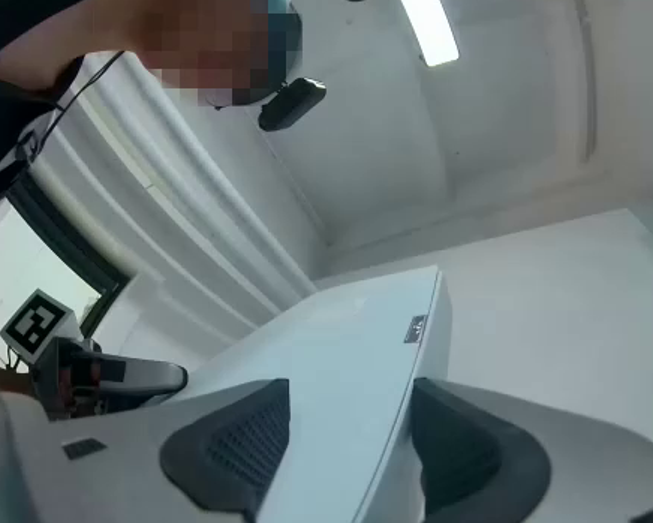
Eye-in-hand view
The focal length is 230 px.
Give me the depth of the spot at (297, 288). Around 122.1 cm
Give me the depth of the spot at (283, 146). Around 190.6 cm
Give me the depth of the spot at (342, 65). Around 134.4 cm
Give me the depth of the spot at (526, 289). Around 89.0 cm
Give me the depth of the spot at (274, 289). Around 128.0 cm
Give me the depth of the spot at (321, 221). Around 235.8 cm
